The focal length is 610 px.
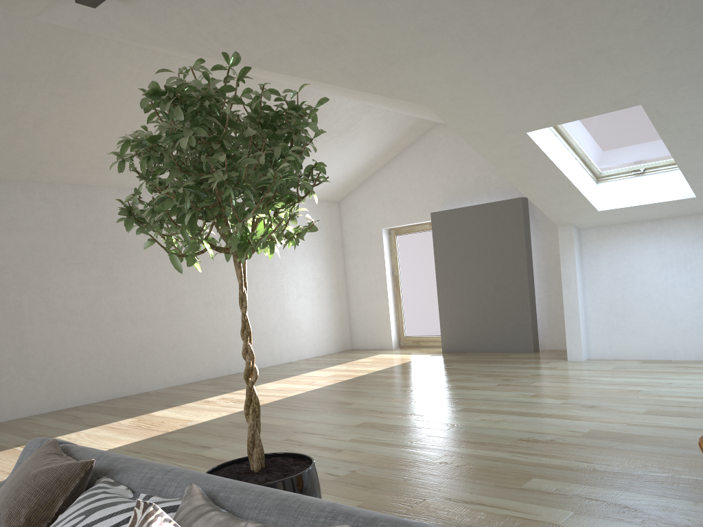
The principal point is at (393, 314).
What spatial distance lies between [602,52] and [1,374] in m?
7.02

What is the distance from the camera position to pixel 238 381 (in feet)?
27.9

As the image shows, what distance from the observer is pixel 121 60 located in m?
5.99

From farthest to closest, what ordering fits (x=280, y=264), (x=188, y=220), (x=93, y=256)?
(x=280, y=264) → (x=93, y=256) → (x=188, y=220)

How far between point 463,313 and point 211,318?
12.6ft

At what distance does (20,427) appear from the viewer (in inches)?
256

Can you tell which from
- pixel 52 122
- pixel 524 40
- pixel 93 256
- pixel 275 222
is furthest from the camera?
pixel 93 256

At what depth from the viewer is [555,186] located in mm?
6685

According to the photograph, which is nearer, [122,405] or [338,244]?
[122,405]

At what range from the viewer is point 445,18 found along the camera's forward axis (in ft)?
14.6

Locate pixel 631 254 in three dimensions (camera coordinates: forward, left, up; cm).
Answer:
(730, -285, 72)

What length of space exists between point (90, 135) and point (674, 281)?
6865 millimetres

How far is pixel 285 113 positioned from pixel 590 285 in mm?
6220

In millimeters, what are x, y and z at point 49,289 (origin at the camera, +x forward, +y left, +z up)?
(7391, 4172, 293)

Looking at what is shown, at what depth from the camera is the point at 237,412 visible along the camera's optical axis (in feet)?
20.6

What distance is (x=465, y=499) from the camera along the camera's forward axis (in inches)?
129

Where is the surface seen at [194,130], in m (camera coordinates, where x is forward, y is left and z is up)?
(1.85, 0.60, 0.56)

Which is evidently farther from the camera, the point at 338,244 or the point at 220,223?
the point at 338,244

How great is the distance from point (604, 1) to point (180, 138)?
3.40m

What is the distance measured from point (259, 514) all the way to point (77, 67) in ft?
19.3

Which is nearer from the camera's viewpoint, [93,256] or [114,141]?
[114,141]

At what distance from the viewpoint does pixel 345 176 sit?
10400 millimetres

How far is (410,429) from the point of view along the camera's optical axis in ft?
16.1
